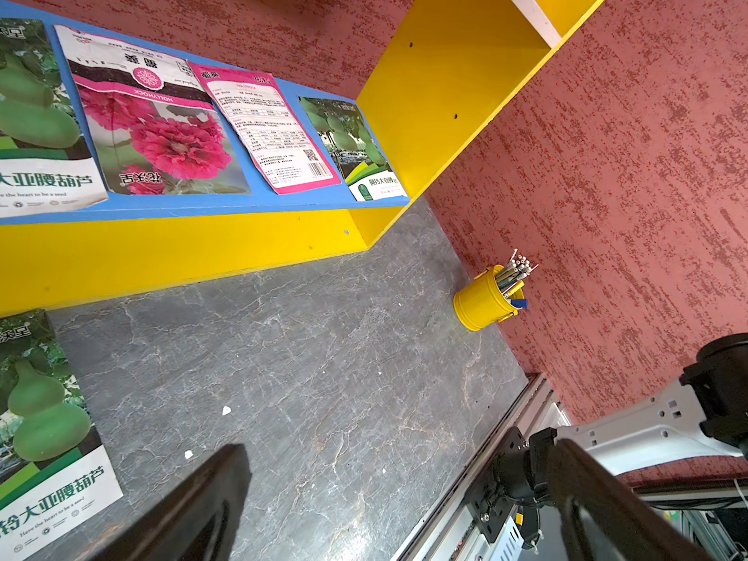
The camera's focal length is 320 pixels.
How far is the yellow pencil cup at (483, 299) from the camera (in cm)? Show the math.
Physical size ≈ 9.3 cm
Edges: (475, 278), (493, 322)
Size in pixels = √((493 - 475)² + (322 - 278)²) = 48 px
Distance from the camera = focal length × physical size / size in pixels = 320 × 9.3 / 48 = 62.0 cm
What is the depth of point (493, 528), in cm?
47.8
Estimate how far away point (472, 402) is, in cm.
59.1
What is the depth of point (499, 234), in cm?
79.3
